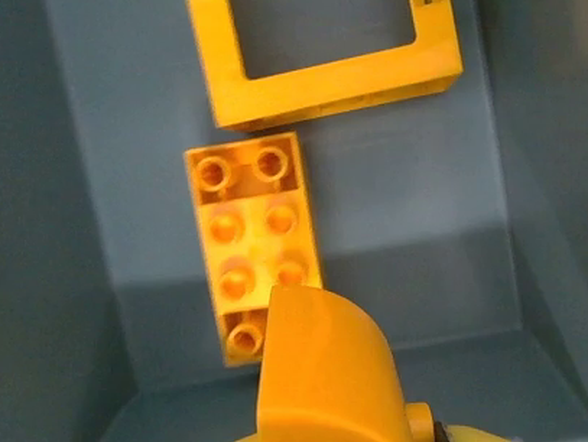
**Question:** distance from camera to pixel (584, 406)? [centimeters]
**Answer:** 12.8 cm

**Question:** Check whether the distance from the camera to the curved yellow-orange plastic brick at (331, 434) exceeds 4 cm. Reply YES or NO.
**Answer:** YES

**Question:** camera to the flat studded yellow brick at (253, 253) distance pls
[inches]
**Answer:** 6.4 in

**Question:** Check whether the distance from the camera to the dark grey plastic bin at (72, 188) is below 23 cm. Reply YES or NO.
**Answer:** YES

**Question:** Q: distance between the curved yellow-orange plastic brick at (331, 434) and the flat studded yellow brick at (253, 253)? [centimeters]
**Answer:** 10.5 cm

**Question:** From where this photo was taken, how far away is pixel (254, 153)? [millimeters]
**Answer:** 163 mm

